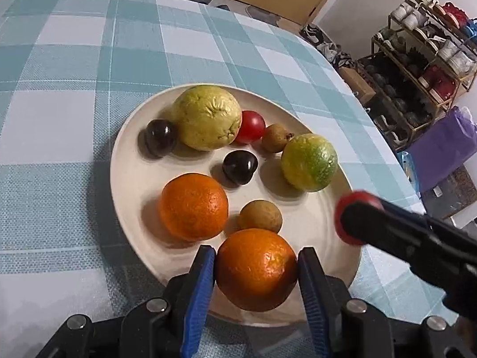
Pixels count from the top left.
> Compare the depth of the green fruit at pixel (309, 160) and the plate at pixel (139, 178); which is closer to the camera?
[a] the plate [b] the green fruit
a
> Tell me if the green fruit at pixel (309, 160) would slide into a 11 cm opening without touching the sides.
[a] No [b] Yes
b
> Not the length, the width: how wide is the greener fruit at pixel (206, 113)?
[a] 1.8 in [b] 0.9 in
a
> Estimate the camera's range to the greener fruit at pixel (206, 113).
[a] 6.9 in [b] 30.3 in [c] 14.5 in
a
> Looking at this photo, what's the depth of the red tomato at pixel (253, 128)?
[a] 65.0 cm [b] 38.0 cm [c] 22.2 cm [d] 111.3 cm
c
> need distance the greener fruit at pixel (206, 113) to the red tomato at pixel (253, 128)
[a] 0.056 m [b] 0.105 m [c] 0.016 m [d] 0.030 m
a
